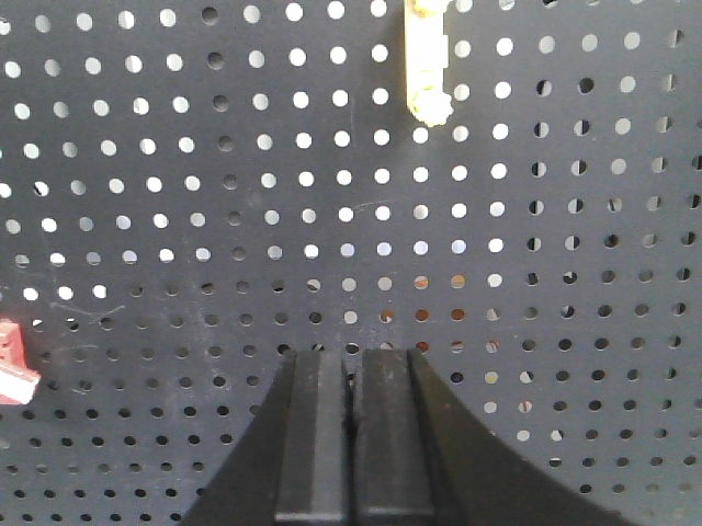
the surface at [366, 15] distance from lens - 21.2 cm.
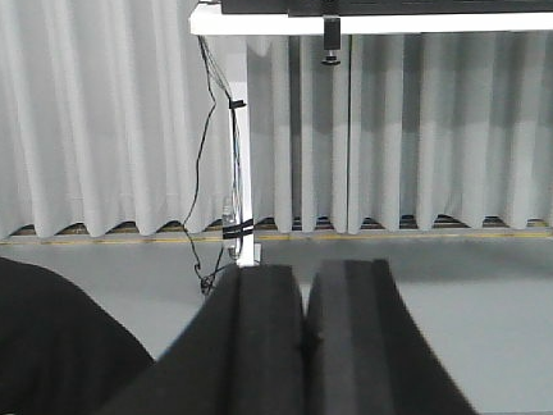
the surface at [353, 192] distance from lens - 201.0 cm.
